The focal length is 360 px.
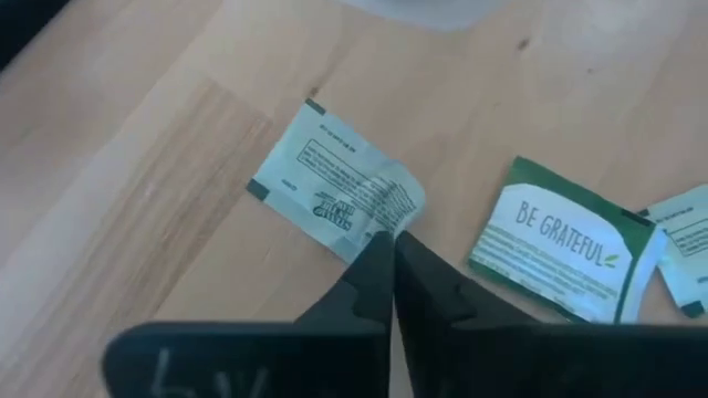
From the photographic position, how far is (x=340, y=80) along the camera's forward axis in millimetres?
116

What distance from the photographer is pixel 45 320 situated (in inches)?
4.08

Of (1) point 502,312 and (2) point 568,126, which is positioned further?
(2) point 568,126

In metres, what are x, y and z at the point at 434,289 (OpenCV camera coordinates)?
(0.016, 0.018, 0.072)

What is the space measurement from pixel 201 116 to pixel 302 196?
4.2 centimetres

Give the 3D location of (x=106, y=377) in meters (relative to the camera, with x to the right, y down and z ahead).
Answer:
(-0.024, 0.018, 0.035)

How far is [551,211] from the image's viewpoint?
108mm

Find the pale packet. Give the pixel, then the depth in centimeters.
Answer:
[336,198], 10.8 centimeters

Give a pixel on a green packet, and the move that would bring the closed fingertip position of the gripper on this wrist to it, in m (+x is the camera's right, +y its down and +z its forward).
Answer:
[559,254], offset (0.050, -0.002, -0.004)

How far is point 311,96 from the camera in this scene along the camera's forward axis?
115 mm

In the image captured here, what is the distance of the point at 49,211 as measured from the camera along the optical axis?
0.109 metres

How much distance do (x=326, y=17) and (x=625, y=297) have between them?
5.02 inches

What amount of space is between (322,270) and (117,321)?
61 millimetres

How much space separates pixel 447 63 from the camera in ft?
0.385

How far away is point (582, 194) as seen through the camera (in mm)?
109

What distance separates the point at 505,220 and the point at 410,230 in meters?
0.028

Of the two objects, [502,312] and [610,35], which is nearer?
[502,312]

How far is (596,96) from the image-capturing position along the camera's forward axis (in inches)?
4.58

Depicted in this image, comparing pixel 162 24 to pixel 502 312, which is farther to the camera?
pixel 162 24
